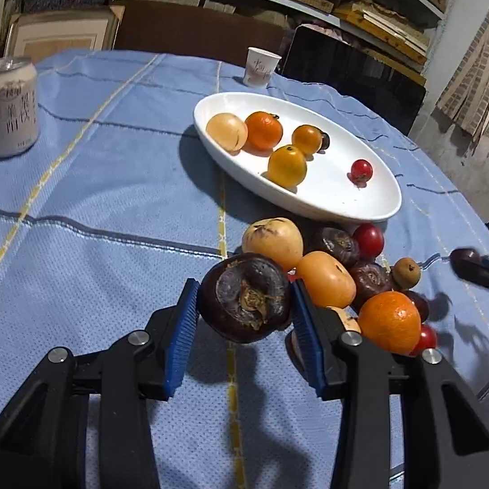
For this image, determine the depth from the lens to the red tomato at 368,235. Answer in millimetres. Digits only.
223
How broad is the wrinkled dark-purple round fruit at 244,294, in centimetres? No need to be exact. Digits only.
4
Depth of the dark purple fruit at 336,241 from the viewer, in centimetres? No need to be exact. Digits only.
21
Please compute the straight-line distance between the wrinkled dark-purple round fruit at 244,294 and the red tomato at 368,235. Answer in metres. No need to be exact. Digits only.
0.16
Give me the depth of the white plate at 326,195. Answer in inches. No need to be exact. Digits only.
11
